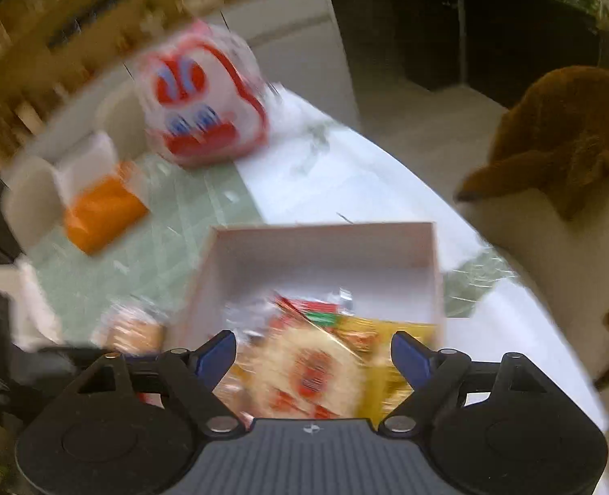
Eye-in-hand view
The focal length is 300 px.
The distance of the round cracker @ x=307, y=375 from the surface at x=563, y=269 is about 52 cm.
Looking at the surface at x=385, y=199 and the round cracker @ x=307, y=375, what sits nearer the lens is the round cracker @ x=307, y=375.
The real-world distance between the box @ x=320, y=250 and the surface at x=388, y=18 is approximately 237 cm.
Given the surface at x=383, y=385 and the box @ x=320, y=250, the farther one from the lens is the box @ x=320, y=250.
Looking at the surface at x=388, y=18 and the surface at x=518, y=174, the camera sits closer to the surface at x=518, y=174.
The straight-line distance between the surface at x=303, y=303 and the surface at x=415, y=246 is 10 cm.
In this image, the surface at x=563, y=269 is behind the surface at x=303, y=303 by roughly 15 cm.
